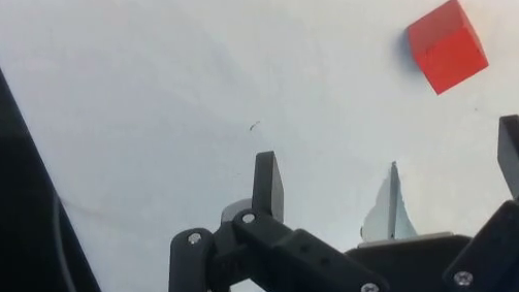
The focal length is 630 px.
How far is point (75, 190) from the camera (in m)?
0.717
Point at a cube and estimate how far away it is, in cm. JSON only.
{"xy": [448, 45], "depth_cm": 52.9}
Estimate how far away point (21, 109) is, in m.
0.639
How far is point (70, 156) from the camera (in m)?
0.682
